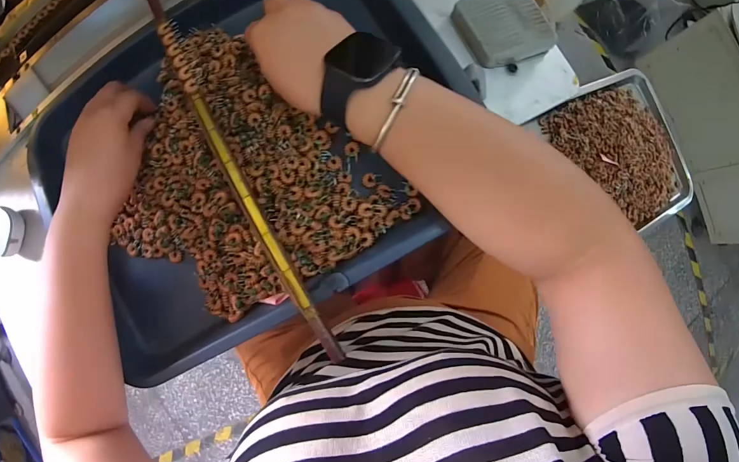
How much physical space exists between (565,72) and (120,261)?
0.474m

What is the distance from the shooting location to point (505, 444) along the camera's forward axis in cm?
16.7

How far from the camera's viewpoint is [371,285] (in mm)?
994

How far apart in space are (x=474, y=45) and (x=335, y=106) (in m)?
0.169

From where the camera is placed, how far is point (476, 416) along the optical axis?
184 millimetres

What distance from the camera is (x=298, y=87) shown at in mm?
244

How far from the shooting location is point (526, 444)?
16.5cm

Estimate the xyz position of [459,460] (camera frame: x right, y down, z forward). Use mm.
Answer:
(46, 114, 166)

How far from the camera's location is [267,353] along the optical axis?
493 mm

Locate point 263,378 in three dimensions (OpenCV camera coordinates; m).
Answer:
(-0.146, 0.204, 0.498)

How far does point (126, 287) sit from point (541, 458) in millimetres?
353

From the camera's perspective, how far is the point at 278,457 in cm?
18.6

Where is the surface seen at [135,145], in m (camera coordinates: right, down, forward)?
(-0.186, -0.071, 0.266)

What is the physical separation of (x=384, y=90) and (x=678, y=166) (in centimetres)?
73.9

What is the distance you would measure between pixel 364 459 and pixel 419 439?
0.104 ft

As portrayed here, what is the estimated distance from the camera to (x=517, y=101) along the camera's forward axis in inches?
13.02

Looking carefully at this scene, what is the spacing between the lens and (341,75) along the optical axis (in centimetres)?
23.0
